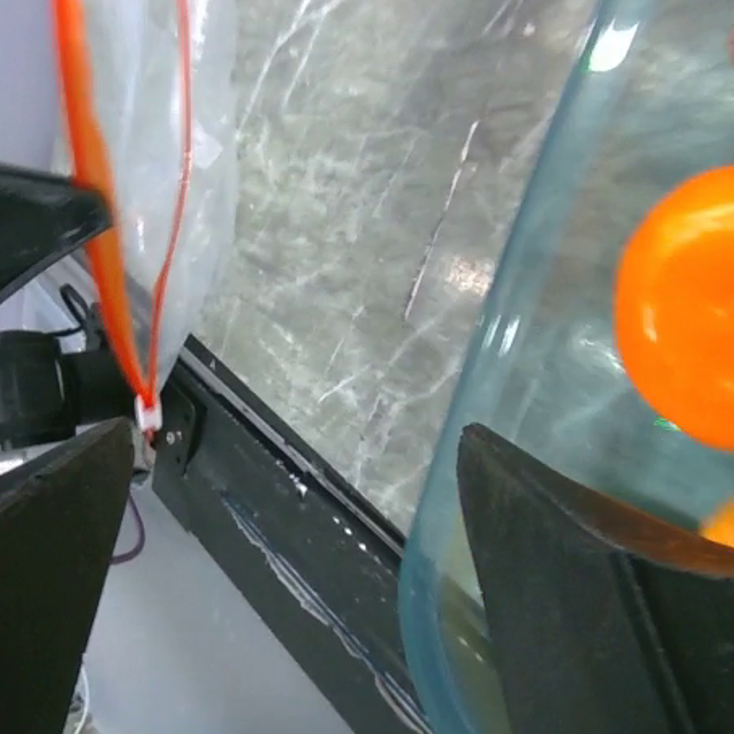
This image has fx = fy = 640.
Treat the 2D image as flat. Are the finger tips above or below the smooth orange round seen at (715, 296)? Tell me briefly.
The finger tips appear below the smooth orange round seen at (715, 296) in the 2D image.
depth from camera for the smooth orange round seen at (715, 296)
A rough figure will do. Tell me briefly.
Roughly 0.18 m.
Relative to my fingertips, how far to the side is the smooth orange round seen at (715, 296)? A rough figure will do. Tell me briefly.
0.12 m to the right, roughly.
